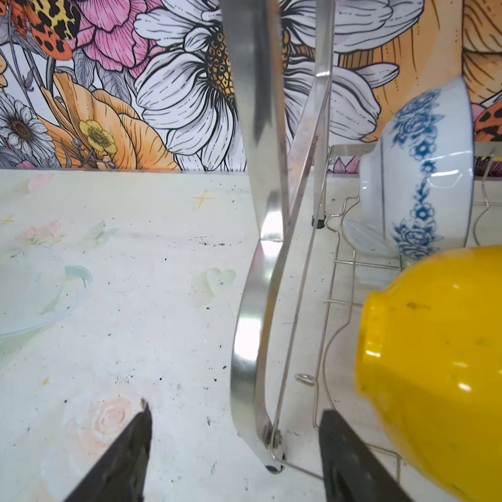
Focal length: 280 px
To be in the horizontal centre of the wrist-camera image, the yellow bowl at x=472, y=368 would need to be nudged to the left.
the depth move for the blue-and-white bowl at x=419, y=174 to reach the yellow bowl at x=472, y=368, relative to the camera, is closer
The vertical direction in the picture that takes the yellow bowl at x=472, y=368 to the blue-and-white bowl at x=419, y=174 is up.
